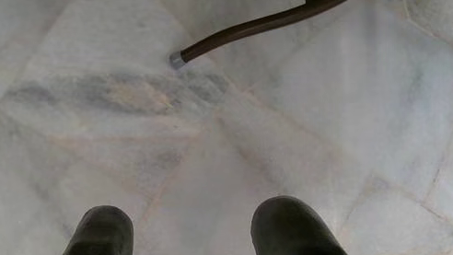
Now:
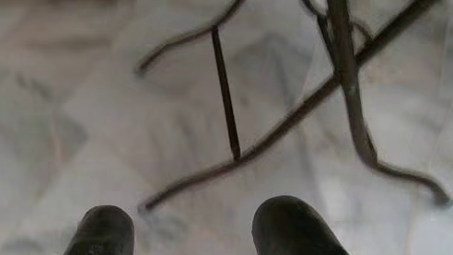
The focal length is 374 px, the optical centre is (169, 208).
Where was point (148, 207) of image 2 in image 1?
[182, 55]
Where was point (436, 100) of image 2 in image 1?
out of view
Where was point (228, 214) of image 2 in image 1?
[273, 75]
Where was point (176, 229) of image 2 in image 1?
[212, 88]
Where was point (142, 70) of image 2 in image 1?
out of view
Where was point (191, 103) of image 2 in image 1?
out of view
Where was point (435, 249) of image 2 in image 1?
out of view
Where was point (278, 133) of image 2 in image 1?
out of view
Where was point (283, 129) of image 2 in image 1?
out of view
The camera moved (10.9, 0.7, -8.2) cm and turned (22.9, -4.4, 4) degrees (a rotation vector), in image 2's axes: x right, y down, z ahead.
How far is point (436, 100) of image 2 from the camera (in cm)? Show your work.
Match in image 1: out of view, so can't triangulate
Depth by eye: about 88.9 cm
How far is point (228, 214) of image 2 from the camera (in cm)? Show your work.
Match in image 1: (273, 75)
Lens distortion: small
With the camera's turn undone = (273, 75) rotated by (-22.9, 4.4, -4) degrees = (293, 221)
Disparity in x = 293 - 228 = 65 px
Pixels from centre = 293 - 169 = 124 px
Depth = (focal length * move right - pixels from centre * move ahead) / disparity = (374 * 10.9 - 124 * (-8.2)) / 65 = (4076.6 - (-1016.8)) / 65 = 5093.4 / 65 = 78.4 cm
